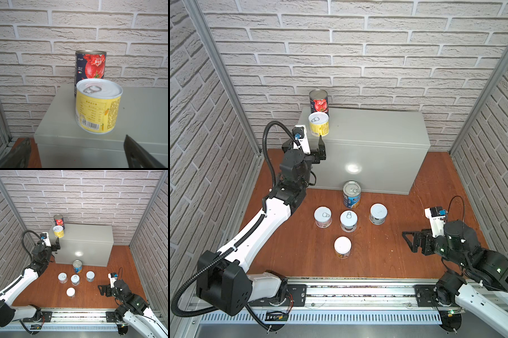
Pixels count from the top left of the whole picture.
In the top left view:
Input: Is the short yellow can at 98,106 still farther away than 3 cm along the line the tool tip is pointing?
A. No
B. Yes
Output: B
Input: Aligning with the short yellow can at 98,106. Lateral correction? Vertical correction?
A. 3 cm right, then 1 cm up
B. 3 cm left, then 1 cm up
Output: A
